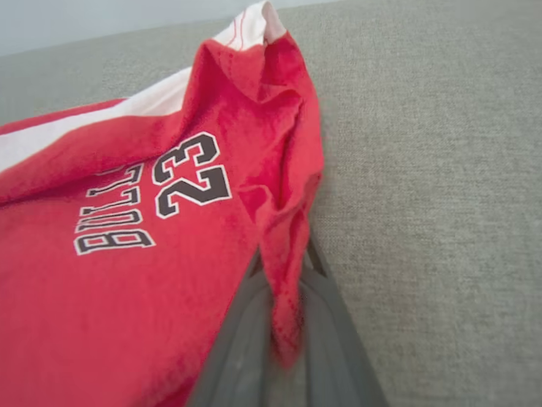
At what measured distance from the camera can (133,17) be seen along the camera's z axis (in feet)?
1.39

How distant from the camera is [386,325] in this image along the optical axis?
8.6 cm

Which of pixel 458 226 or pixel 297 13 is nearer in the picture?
pixel 458 226

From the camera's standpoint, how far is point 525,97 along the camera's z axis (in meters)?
0.12

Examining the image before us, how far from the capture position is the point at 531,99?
11.7cm

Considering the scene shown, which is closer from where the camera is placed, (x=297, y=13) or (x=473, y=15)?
(x=473, y=15)

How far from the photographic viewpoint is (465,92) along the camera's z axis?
128mm

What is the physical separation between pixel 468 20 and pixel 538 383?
181 millimetres

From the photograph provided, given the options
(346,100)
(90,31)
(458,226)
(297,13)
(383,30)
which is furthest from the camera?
(90,31)

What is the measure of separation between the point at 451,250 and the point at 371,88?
0.290ft

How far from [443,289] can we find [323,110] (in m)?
0.09

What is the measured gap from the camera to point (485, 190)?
100 millimetres

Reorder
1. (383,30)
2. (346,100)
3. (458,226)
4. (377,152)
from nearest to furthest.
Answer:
(458,226) < (377,152) < (346,100) < (383,30)

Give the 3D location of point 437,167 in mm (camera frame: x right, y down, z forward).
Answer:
(64, -14, 110)

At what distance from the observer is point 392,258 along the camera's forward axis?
96 mm

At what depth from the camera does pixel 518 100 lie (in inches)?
4.65

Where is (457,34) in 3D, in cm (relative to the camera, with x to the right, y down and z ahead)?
(9.9, -9.1, 15.5)

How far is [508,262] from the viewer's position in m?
0.09

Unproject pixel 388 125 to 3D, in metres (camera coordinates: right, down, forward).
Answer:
(0.051, -0.034, 0.128)

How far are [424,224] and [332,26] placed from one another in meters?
0.15

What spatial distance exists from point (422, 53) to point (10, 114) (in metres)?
0.28

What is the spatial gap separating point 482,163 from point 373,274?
60 millimetres

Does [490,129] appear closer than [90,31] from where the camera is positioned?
Yes
